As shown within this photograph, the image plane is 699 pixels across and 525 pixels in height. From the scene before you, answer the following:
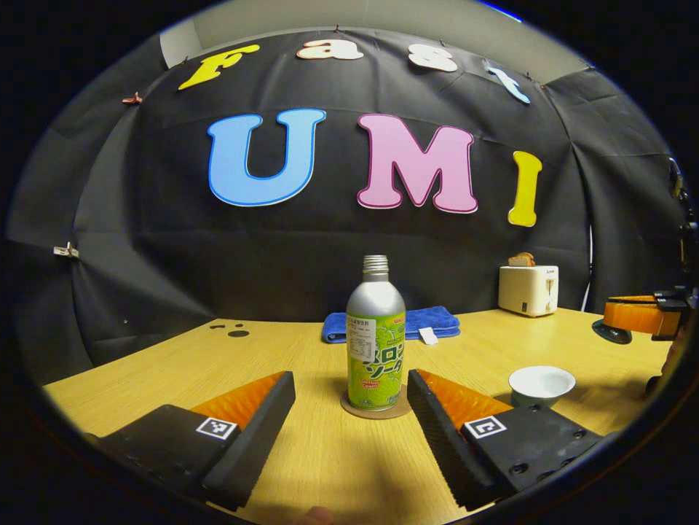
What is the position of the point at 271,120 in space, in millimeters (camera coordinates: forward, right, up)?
(487, -207, 428)

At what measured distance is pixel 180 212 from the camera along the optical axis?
1.625 ft

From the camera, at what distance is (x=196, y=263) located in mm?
533

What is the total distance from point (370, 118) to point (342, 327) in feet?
2.015

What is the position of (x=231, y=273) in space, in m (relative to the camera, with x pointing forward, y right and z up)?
(0.555, -0.308, -0.030)

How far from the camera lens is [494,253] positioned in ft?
2.109

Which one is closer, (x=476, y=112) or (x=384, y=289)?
(x=384, y=289)

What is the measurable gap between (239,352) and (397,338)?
1.141 ft

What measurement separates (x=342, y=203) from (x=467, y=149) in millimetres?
430

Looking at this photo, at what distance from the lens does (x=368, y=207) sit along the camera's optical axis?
556 millimetres

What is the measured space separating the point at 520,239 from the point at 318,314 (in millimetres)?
724

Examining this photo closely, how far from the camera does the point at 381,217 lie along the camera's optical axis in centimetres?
57.2

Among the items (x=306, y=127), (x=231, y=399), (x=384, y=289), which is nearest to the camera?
(x=231, y=399)

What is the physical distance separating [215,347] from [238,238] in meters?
0.303

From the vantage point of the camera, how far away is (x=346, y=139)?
522 millimetres

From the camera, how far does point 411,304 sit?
25.45 inches

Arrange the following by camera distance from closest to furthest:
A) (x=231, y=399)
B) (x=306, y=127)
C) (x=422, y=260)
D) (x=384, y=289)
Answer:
1. (x=231, y=399)
2. (x=384, y=289)
3. (x=306, y=127)
4. (x=422, y=260)

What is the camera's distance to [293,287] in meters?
0.588

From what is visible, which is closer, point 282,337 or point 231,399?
point 231,399

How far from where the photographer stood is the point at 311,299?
0.603 metres

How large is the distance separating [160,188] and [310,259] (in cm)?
51.1

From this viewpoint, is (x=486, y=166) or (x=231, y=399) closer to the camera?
(x=231, y=399)

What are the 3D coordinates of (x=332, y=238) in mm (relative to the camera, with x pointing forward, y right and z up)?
(570, -42, 68)
